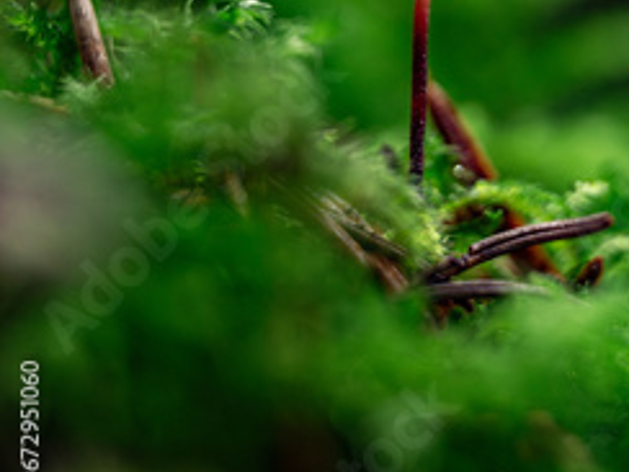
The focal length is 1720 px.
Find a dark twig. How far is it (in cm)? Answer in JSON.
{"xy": [483, 174], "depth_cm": 15.4}
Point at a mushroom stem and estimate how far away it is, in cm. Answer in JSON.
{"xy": [421, 58], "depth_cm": 14.4}
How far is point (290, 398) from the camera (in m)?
0.104
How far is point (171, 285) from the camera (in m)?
0.103
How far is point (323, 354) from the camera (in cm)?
10.4
